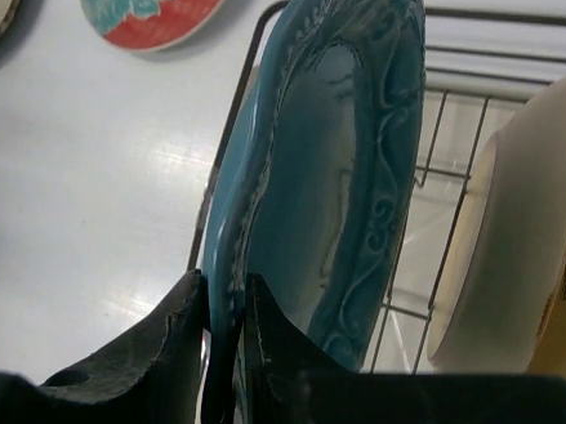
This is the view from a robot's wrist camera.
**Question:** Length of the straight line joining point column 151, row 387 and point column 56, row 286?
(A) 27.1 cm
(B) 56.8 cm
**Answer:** B

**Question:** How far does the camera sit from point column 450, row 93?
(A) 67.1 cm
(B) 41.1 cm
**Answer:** B

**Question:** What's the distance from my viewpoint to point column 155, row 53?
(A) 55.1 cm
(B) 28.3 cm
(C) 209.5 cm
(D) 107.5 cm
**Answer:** A

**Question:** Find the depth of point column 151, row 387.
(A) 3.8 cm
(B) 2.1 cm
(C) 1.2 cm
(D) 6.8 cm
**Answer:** D

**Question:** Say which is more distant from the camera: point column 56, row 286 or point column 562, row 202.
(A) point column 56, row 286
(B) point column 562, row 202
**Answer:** A

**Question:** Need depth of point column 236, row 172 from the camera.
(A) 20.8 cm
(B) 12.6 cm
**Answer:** B

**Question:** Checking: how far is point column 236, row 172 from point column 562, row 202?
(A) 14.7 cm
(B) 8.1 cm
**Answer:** A

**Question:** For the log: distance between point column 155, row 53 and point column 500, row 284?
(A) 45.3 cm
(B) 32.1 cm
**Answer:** A

